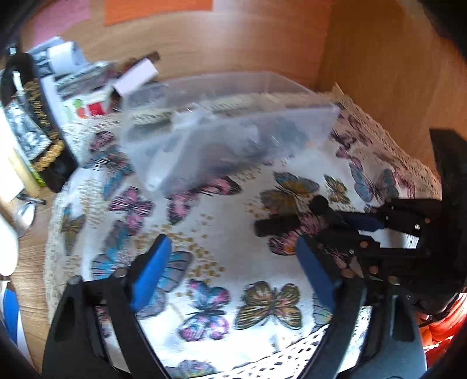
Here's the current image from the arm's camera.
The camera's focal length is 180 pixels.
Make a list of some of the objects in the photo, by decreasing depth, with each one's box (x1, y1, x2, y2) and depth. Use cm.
- clear plastic container: [120, 72, 339, 197], 12.5 cm
- butterfly print tablecloth: [44, 90, 439, 379], 11.9 cm

